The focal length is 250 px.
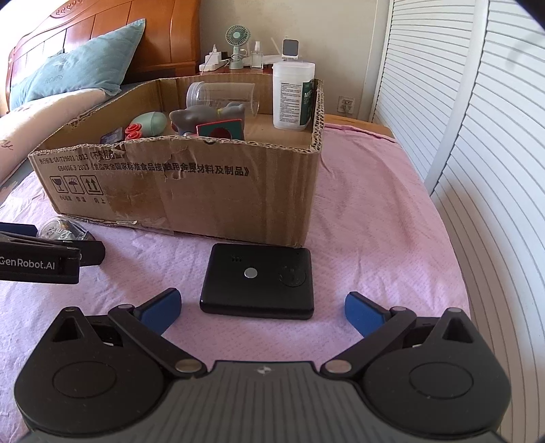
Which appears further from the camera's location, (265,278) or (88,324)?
(265,278)

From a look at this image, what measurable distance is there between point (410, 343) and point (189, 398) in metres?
0.075

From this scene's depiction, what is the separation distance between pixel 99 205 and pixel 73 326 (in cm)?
14.2

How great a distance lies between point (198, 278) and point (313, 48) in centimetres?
123.6

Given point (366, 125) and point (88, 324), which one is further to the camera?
point (366, 125)

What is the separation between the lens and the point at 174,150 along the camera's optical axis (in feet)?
0.430

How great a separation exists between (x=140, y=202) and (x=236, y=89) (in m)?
0.213

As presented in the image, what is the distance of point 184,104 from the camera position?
0.344m

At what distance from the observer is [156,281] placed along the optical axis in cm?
16.0

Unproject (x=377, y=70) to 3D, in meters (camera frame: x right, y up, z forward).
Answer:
(0.547, 0.786, 0.948)

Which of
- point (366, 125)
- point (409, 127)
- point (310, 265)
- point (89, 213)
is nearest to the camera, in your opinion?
point (310, 265)

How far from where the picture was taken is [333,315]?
0.480 feet

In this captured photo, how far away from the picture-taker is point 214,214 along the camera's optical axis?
161mm

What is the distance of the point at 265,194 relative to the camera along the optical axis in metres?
0.143

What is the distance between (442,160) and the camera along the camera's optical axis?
0.448 meters

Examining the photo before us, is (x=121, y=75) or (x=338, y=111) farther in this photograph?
(x=338, y=111)

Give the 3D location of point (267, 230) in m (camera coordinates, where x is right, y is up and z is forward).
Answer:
(0.002, 0.002, 0.164)

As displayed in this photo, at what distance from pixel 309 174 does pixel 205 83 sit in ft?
0.862

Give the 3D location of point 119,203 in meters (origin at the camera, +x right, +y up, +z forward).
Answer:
(-0.111, 0.023, 0.170)

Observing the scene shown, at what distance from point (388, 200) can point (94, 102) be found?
100.2cm

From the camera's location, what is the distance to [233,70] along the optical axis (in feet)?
2.947

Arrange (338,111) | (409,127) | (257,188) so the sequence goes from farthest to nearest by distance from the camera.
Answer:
(338,111)
(409,127)
(257,188)

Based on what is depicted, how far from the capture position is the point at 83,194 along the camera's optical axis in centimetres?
17.1
